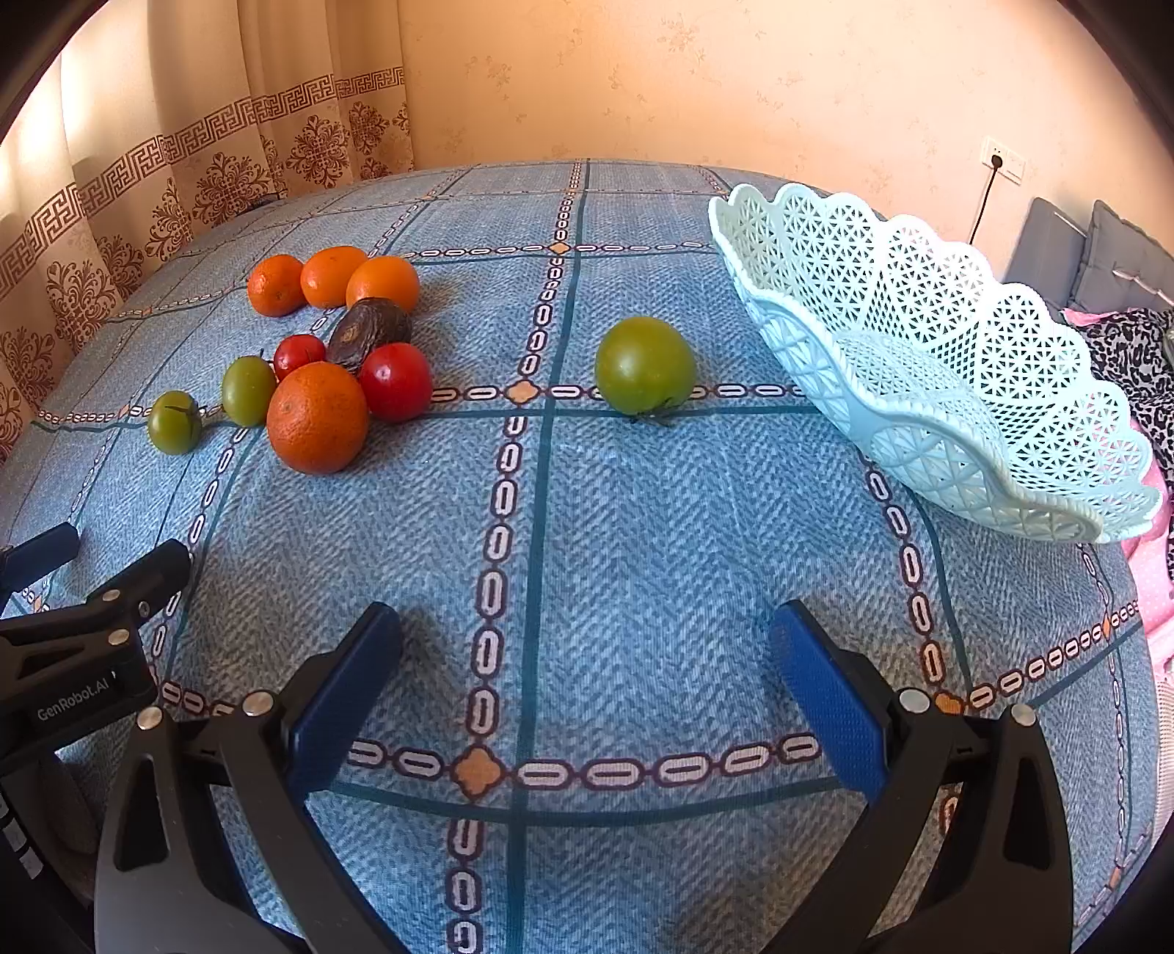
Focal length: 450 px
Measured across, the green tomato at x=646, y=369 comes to 33 millimetres.
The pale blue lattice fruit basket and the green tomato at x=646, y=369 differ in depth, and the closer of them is the green tomato.
